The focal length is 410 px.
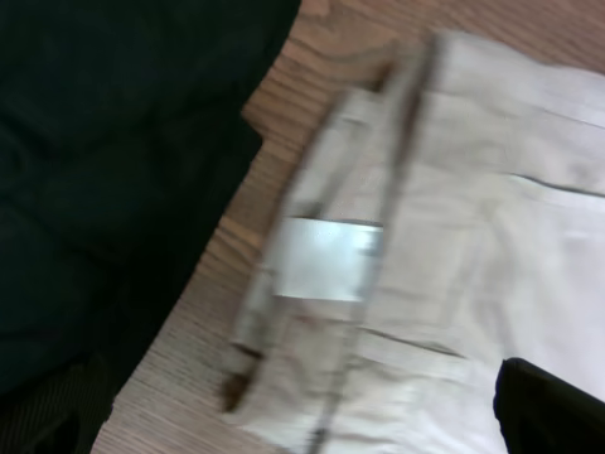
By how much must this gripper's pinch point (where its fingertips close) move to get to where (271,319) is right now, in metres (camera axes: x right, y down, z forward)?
(-0.016, 0.017, 0.130)

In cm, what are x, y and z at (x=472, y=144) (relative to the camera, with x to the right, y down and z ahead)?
(8.9, -4.3, 21.4)

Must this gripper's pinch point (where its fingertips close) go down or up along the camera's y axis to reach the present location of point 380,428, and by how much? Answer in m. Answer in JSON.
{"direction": "down", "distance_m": 0.077}

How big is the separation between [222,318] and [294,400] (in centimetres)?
6.1

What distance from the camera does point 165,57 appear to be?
19.3 centimetres

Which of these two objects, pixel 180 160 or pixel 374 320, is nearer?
pixel 180 160

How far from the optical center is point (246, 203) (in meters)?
0.22

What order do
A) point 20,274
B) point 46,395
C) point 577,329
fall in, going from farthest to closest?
point 577,329, point 20,274, point 46,395

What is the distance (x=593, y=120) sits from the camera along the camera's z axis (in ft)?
0.70

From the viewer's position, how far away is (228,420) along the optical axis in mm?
232

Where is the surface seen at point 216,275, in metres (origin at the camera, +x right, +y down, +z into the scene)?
(-0.047, 0.026, 0.223)

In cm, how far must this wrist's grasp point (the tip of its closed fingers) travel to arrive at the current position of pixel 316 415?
15.1

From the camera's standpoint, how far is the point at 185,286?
0.735ft

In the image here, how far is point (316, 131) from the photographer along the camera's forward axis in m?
0.21

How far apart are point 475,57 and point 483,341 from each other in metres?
0.15

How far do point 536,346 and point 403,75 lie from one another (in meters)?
0.16

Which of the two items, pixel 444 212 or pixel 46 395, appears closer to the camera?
pixel 46 395

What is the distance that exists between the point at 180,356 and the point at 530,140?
8.75 inches

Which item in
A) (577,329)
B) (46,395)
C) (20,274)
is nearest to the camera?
(46,395)

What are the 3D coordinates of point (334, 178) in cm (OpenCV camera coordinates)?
(1.7, -2.6, 21.7)

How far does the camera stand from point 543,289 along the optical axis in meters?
0.22

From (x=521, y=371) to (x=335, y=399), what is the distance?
156 millimetres

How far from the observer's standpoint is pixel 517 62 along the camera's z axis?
0.688ft

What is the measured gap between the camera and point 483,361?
22.2cm

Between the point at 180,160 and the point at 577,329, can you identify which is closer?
the point at 180,160

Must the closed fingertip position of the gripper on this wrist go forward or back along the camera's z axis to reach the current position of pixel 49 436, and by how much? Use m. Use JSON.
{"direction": "back", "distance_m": 0.020}

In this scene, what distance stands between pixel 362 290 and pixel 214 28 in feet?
0.49
